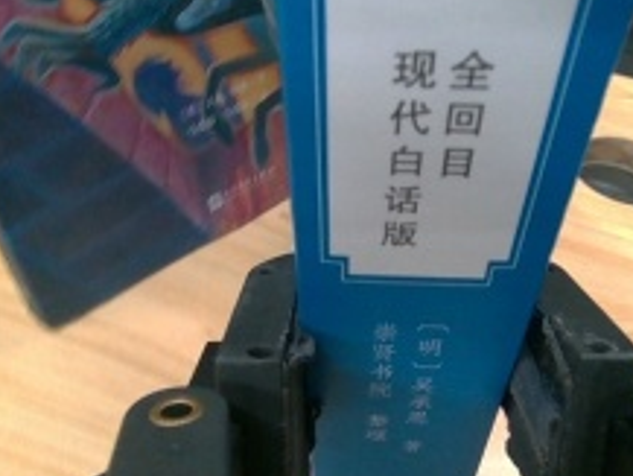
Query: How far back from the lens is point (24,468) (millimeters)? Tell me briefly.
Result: The camera is separated from point (24,468) by 180 millimeters.
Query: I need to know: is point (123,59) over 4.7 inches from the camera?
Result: yes
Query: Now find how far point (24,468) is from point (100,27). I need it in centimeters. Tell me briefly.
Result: In the real scene, point (100,27) and point (24,468) are separated by 12.5 centimeters, point to point.
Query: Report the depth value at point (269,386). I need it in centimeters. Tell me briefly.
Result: The distance from the camera to point (269,386) is 7.1 centimeters.
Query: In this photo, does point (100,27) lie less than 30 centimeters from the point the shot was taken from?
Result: yes
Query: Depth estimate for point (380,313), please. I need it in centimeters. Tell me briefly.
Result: Point (380,313) has a depth from the camera of 7.6 centimeters.
